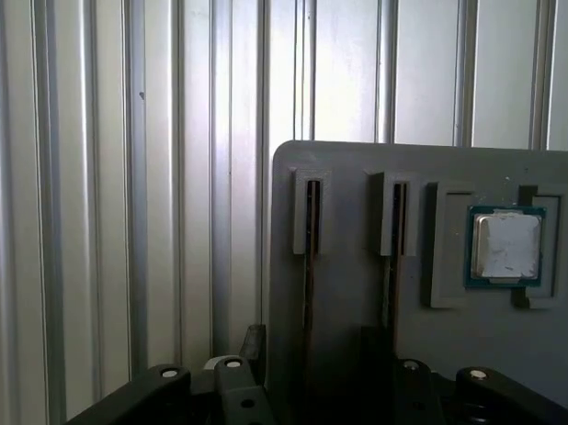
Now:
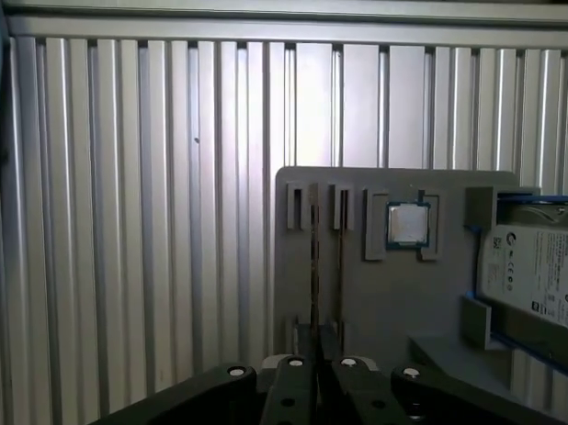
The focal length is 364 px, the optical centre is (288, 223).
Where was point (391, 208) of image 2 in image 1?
[478, 218]
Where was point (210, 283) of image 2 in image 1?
[160, 337]
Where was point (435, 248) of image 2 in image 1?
[550, 288]
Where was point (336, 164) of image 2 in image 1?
[383, 139]
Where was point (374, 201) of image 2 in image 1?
[448, 204]
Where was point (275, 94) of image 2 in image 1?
[278, 14]
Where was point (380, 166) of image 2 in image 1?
[455, 145]
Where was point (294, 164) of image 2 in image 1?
[310, 137]
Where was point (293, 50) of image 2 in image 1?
out of view
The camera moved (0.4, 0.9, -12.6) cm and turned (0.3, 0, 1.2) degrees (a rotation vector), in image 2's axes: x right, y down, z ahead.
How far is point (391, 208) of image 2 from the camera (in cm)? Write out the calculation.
Match in image 1: (478, 218)
Lens distortion: small
With the camera's turn undone = (478, 218) rotated by (-0.3, 0, -1.2) degrees = (478, 216)
Shift in x = 478 - 391 = 87 px
Pixels from centre = 478 - 288 = 190 px
Depth = (focal length * move right - pixels from centre * move ahead) / shift = (364 * 0.4 - 190 * (-12.6)) / 87 = (145.6 - (-2394)) / 87 = 2539.6 / 87 = 29.2 cm
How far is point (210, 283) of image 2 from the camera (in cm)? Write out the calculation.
Match in image 1: (160, 337)
Lens distortion: small
With the camera's turn undone = (160, 337) rotated by (-0.3, 0, -1.2) degrees = (162, 342)
Shift in y = 342 - 283 = 59 px
Pixels from centre = 342 - 223 = 119 px
Depth = (focal length * move down - pixels from centre * move ahead) / shift = (364 * 0.9 - 119 * (-12.6)) / 59 = (327.6 - (-1499.4)) / 59 = 1827 / 59 = 31.0 cm
